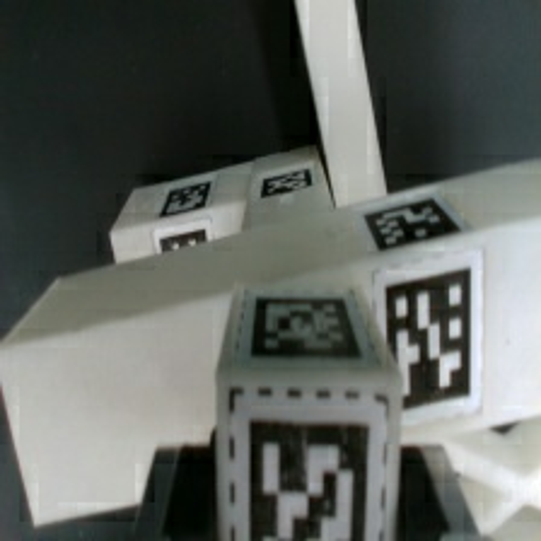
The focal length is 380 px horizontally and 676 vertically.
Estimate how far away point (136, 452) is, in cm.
10.8
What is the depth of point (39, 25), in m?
0.18
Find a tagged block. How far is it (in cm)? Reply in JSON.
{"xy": [307, 399], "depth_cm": 6.3}
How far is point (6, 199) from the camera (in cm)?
19.7
